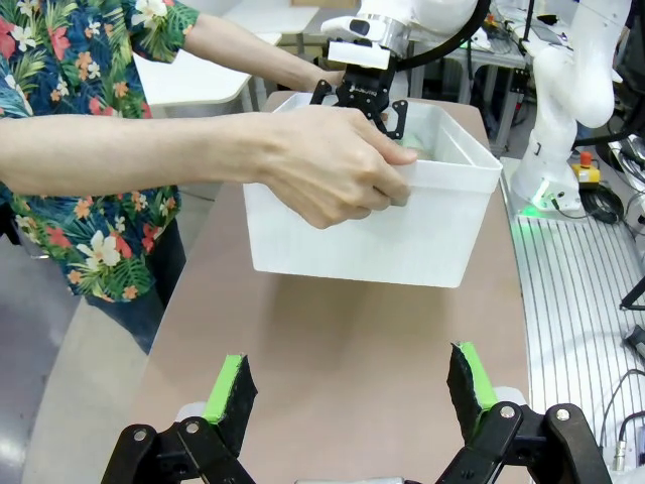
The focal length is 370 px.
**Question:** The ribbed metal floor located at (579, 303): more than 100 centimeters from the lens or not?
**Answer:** nope

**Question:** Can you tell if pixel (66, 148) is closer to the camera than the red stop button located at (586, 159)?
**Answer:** yep

